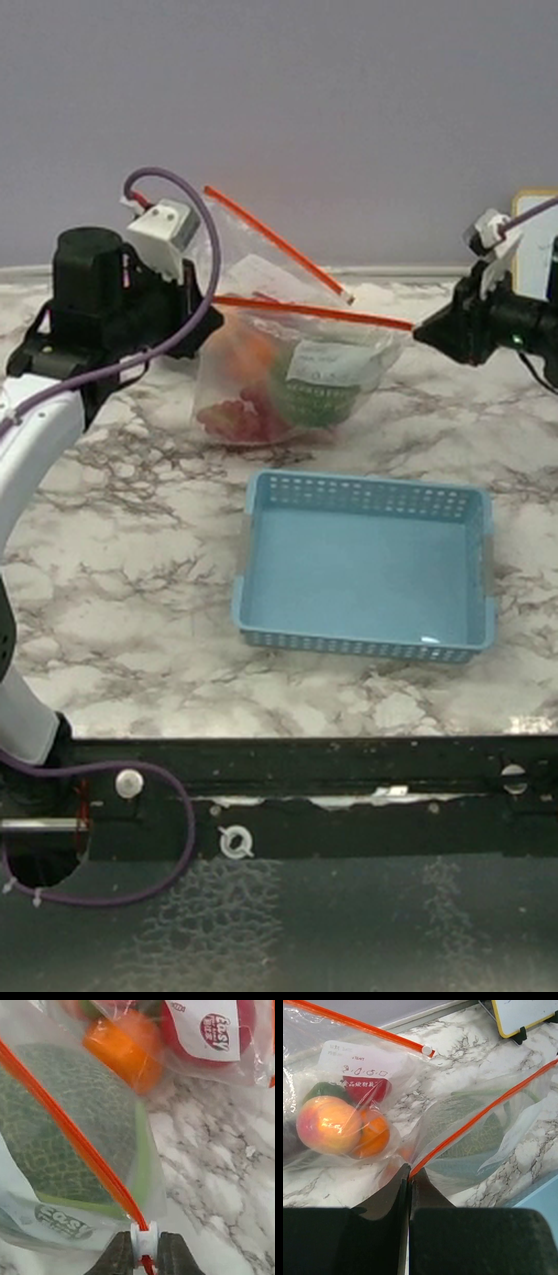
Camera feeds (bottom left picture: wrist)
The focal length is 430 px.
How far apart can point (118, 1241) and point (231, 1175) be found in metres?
0.262

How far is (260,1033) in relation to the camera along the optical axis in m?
0.301

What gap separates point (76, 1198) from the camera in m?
0.186

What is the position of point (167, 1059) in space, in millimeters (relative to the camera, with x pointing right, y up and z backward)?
(25, 62, -357)

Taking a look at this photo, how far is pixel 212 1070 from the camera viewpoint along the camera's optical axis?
1.066 ft

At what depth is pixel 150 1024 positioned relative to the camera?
0.343 m

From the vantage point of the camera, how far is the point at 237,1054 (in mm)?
303

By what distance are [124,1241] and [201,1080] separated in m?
0.319

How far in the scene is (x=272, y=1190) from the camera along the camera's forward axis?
0.364m

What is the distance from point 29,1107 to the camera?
0.621ft

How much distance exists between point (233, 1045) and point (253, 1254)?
6.48 inches

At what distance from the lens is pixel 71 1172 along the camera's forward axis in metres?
0.187

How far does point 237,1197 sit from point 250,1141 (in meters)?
0.056

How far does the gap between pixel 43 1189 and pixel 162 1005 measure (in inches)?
7.43

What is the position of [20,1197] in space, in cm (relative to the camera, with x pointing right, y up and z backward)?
(-5.0, -2.6, -18.9)

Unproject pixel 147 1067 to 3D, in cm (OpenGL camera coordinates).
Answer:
(1.0, 5.9, -38.3)

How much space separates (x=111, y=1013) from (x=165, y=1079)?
11.0cm

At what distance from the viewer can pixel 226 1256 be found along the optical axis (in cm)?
34.2
